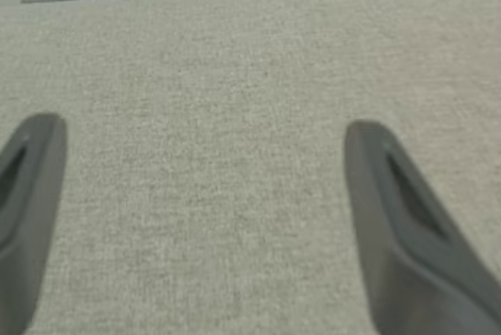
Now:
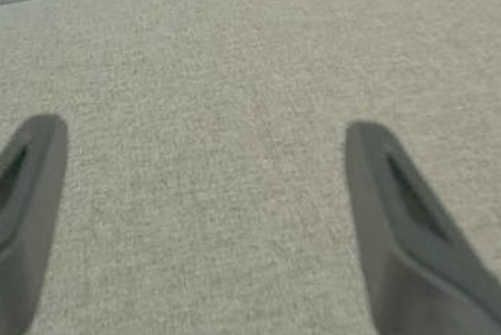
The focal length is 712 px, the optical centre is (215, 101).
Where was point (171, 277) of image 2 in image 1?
[324, 295]
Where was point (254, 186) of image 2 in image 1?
hidden
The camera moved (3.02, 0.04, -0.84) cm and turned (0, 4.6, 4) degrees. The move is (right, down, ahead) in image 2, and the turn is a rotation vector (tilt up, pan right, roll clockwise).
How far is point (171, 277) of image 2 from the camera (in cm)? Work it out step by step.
Same point in image 1: (324, 295)
Lens distortion: small
Without the rotation = (324, 295) rotated by (0, -4.6, -4) degrees = (279, 287)
Shift in x = 279 - 171 = 108 px
Pixels from centre = 279 - 215 = 64 px
Depth = (focal length * move right - pixels from centre * move ahead) / shift = (712 * 3.02 - 64 * (-0.84)) / 108 = (2150.24 - (-53.76)) / 108 = 2204 / 108 = 20.4 cm
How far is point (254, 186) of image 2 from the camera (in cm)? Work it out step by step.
Same point in image 1: hidden, so can't triangulate
Depth ~ 23.2 cm
